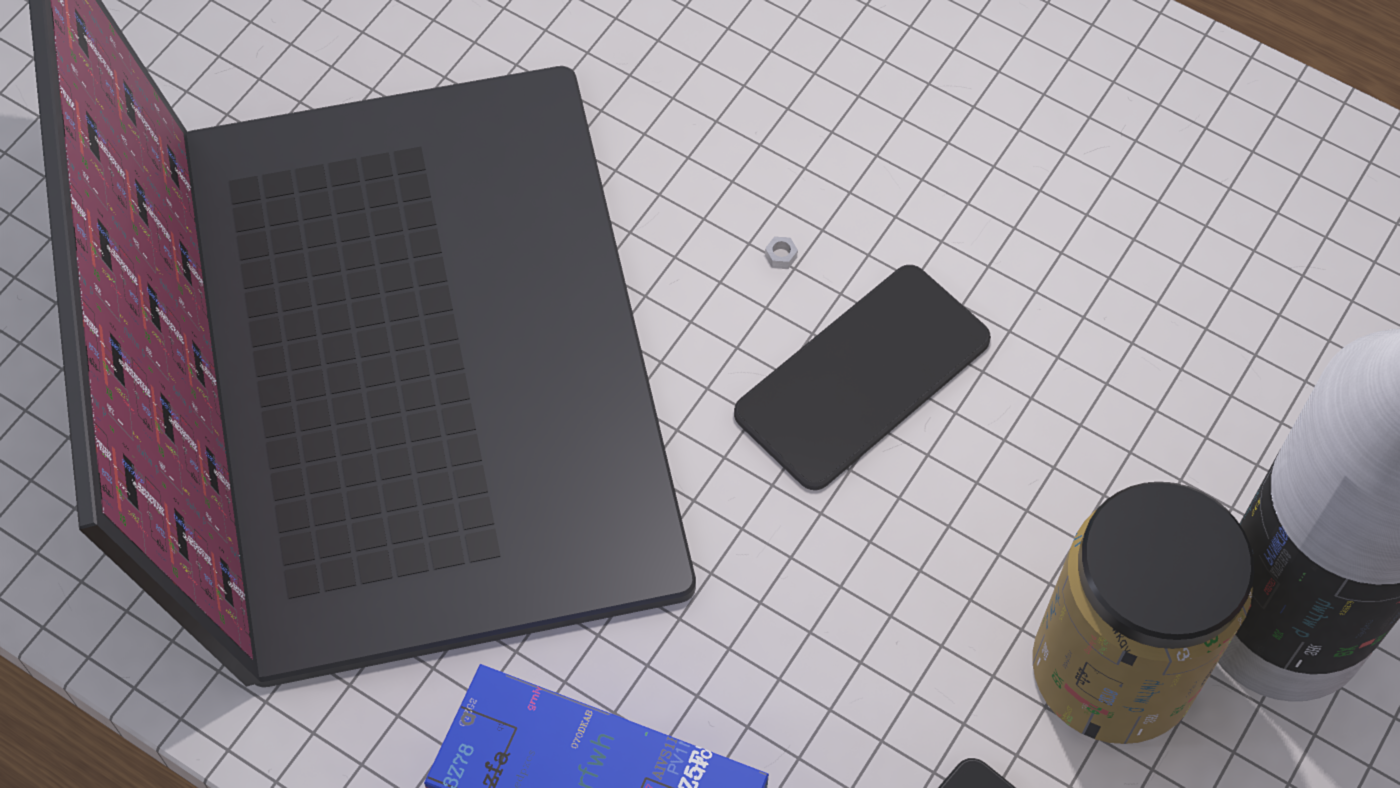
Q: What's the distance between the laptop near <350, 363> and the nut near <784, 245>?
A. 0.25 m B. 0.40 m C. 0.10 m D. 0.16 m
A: A
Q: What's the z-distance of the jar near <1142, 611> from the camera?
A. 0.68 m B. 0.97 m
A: B
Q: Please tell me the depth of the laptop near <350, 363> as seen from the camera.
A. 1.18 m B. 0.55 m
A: A
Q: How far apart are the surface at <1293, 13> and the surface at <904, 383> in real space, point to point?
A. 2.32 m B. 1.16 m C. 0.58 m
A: B
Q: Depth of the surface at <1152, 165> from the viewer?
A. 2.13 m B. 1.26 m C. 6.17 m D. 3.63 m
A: B
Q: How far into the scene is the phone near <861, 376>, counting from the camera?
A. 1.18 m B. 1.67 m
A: A
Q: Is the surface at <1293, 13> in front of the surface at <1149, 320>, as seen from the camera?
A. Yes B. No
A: B
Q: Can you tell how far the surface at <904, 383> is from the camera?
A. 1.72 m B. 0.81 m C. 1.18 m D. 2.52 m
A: C
